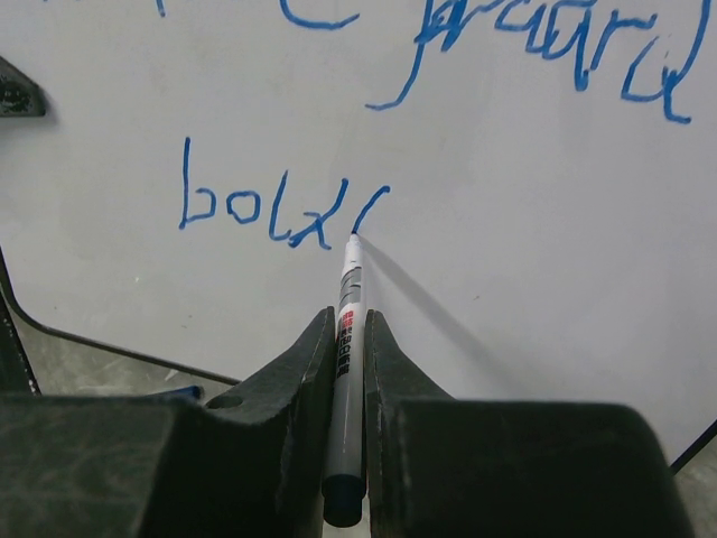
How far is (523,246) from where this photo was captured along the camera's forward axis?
8.13 inches

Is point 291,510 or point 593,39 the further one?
point 593,39

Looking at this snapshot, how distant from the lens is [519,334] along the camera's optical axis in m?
0.232

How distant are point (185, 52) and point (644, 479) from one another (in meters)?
0.208

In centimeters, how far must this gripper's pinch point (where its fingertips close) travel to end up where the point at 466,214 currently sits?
8.5

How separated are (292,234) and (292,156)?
40 millimetres

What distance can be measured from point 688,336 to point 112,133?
29.8 centimetres

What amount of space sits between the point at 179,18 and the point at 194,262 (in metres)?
0.117

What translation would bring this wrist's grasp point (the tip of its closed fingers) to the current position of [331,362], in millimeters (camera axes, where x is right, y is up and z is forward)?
(-4, -7, -30)

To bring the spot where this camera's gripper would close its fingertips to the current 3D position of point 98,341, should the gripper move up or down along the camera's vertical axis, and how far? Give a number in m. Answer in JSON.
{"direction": "down", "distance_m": 0.029}

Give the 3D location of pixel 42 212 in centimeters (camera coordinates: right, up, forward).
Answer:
(-17.5, 2.9, 23.5)

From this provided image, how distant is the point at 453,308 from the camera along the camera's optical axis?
22.9cm

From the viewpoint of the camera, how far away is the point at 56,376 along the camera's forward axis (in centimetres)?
37.1

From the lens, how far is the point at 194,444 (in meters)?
0.037

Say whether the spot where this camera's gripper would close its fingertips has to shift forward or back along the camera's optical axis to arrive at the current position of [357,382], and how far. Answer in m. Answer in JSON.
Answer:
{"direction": "back", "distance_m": 0.031}

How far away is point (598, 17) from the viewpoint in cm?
15.8

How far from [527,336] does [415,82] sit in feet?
0.458

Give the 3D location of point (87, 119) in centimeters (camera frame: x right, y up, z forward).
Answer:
(-13.1, 6.9, 20.4)

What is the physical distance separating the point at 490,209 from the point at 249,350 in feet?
0.526

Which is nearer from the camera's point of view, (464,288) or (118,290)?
(464,288)

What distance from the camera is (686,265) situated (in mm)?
200

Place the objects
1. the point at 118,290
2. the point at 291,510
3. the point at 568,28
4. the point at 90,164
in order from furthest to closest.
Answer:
the point at 118,290 → the point at 90,164 → the point at 568,28 → the point at 291,510

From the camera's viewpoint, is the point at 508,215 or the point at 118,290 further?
the point at 118,290

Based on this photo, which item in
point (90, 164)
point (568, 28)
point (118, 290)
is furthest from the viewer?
point (118, 290)

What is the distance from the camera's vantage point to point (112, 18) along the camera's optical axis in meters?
0.180

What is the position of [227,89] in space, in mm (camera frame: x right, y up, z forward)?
(-60, 76, 189)

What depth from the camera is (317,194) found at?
208 millimetres
